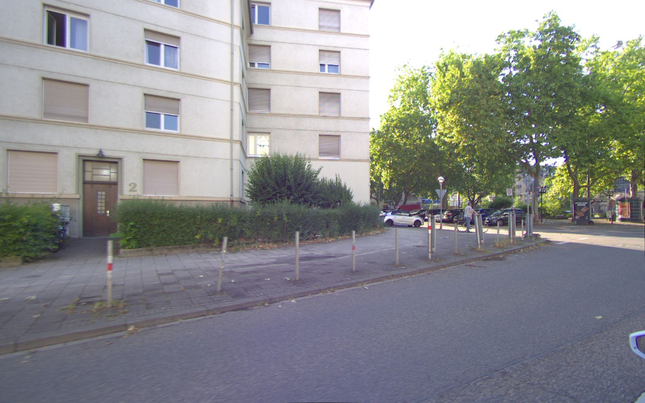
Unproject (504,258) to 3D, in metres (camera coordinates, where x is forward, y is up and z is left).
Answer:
(9.44, -1.49, -5.10)

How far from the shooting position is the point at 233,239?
10.9m

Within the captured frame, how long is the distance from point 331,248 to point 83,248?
25.8ft

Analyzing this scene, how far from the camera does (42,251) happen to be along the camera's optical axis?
331 inches

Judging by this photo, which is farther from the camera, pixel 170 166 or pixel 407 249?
pixel 170 166

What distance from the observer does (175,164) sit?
649 inches

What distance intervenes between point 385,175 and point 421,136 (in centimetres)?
1253

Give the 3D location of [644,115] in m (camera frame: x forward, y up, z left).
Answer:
(31.52, 8.11, -30.48)

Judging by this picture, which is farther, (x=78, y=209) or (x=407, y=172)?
(x=407, y=172)

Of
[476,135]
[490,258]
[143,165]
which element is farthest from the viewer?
[476,135]

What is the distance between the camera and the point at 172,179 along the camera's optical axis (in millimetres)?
16408

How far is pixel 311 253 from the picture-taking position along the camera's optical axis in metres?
9.96

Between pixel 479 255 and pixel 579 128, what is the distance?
27.8 metres

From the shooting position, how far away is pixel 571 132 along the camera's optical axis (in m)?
28.3

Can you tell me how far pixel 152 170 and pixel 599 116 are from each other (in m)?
42.7

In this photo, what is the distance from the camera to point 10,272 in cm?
696

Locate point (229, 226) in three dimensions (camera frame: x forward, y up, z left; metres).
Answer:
(10.96, -0.71, 3.15)

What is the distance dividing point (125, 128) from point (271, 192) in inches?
292

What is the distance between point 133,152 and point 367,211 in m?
11.8

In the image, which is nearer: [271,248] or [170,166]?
[271,248]

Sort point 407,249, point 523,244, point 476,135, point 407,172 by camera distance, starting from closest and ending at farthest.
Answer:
point 407,249, point 523,244, point 476,135, point 407,172

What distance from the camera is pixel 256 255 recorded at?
9384 mm

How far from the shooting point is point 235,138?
17.8 m
